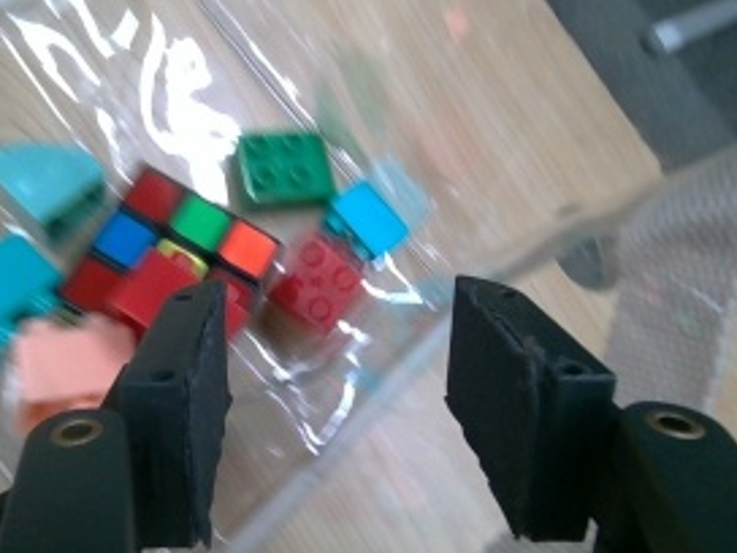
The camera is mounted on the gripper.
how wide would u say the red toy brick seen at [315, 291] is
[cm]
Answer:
Best guess: 2.7 cm.
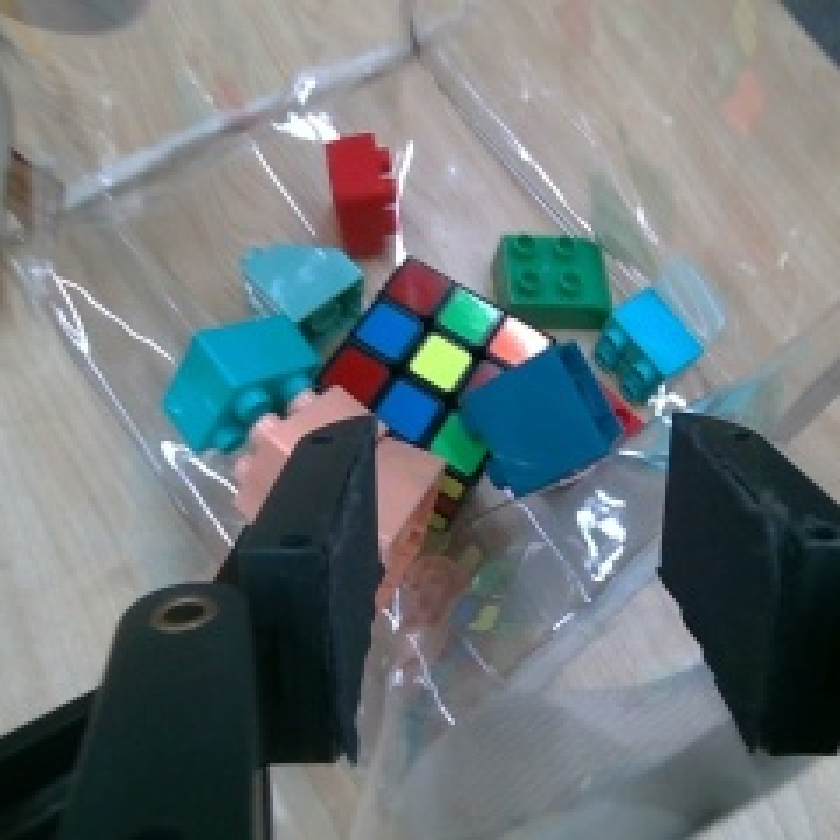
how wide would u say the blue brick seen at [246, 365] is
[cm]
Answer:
Best guess: 2.6 cm.
